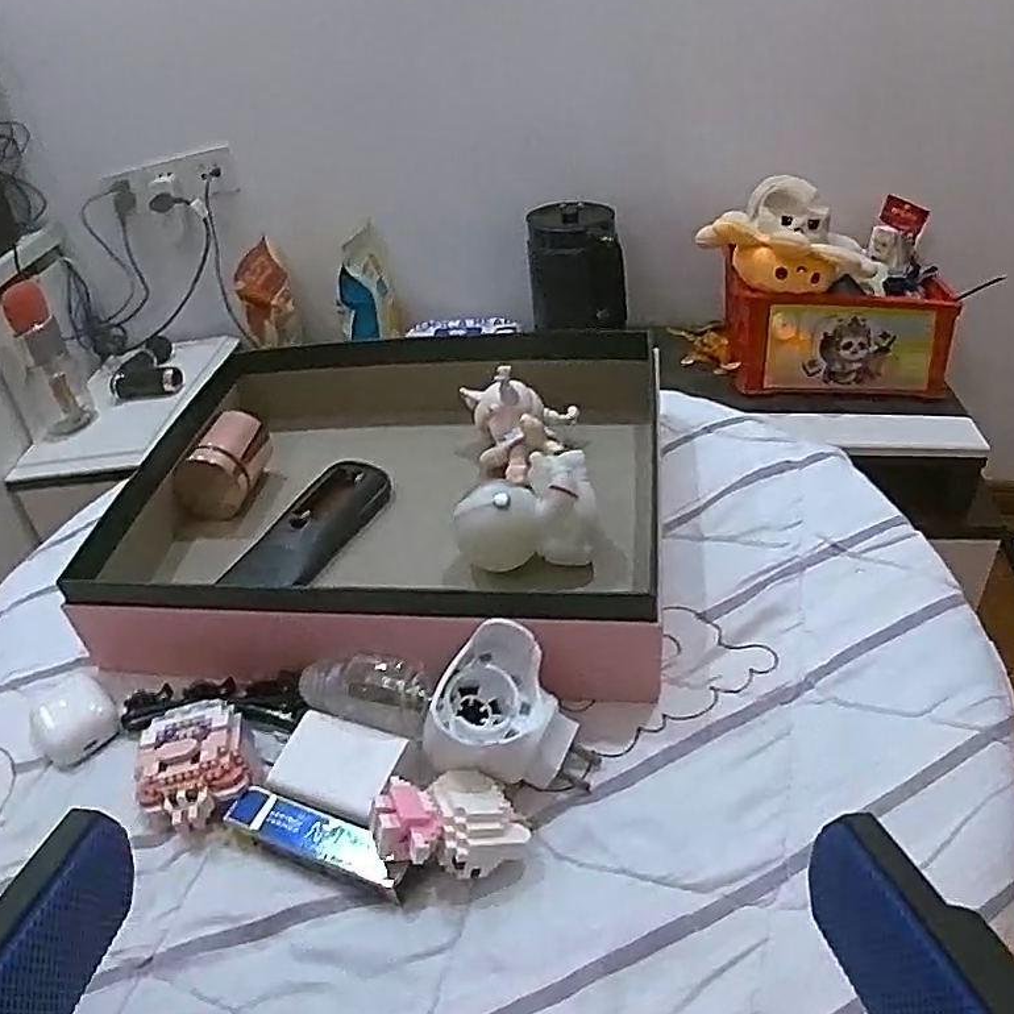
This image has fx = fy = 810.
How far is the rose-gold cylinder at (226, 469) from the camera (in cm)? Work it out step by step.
True span ≈ 7.2 cm
Opposite edges: (189, 518), (262, 423)
Span in pixels = √((262 - 189)² + (518 - 423)²) = 120 px
Distance from the camera = focal length × true span / span in pixels = 810 × 7.2 / 120 = 48.6 cm
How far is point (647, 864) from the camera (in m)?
0.278
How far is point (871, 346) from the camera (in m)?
0.999
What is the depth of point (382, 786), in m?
0.300
